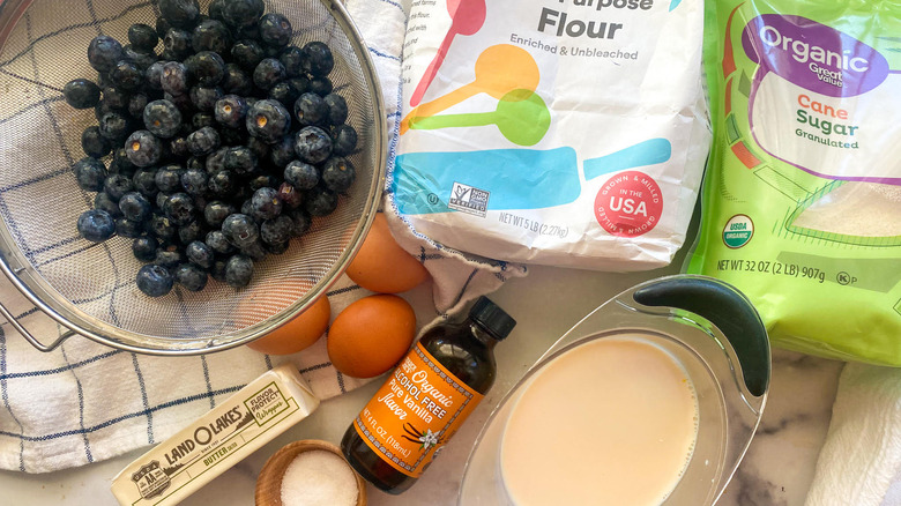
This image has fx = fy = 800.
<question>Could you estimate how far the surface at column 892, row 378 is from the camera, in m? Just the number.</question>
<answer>0.431</answer>
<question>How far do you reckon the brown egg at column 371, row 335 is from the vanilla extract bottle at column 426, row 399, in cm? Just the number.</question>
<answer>4.6</answer>
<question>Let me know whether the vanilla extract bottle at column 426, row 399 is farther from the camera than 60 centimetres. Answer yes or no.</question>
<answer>no</answer>
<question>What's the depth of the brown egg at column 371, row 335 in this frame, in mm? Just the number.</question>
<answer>433</answer>
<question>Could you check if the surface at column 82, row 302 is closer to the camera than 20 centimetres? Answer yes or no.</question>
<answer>no</answer>
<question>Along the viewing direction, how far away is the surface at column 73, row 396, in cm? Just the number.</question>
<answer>46.0</answer>
